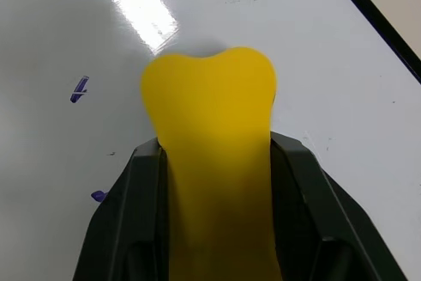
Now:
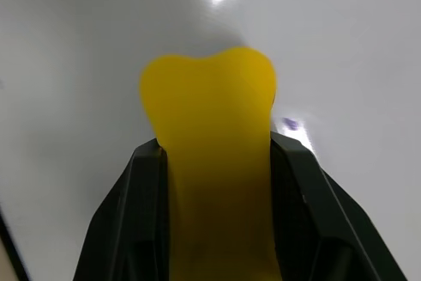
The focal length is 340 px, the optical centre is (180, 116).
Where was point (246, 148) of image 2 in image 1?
moved
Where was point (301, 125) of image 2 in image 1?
hidden
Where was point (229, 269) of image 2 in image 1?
moved
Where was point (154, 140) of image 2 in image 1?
on the gripper
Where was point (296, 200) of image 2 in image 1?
on the gripper
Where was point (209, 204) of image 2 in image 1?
moved
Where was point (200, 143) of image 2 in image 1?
moved
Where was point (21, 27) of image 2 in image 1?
out of view
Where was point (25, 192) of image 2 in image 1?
out of view
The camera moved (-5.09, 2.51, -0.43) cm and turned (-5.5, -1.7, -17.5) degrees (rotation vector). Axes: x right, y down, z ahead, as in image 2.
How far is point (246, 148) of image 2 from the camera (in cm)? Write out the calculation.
In image 1: it moved, so can't triangulate
Depth ~ 8.0 cm
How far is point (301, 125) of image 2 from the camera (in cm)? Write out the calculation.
In image 1: hidden, so can't triangulate
Depth ~ 11.1 cm
